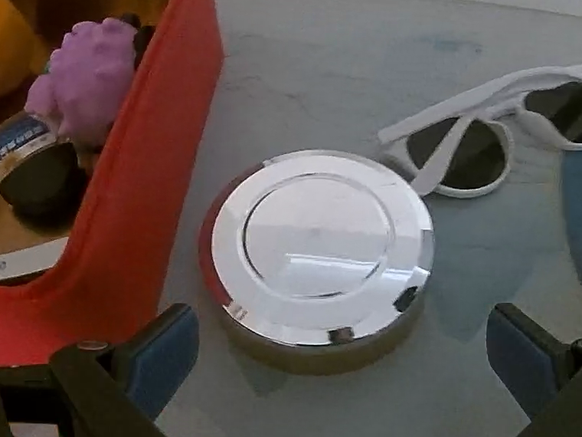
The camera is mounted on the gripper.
Since the round chrome-lidded container at (322, 237) won't move, the open red tin at (166, 156) must go to the right in the image to meet it.
The side of the image the purple toy must move toward to reach the round chrome-lidded container at (322, 237) is the right.
For the open red tin at (166, 156) versus the round chrome-lidded container at (322, 237) in the camera frame, the vertical direction is up.
Looking at the image, the purple toy is positioned relative to the open red tin at (166, 156) in this vertical direction: up.
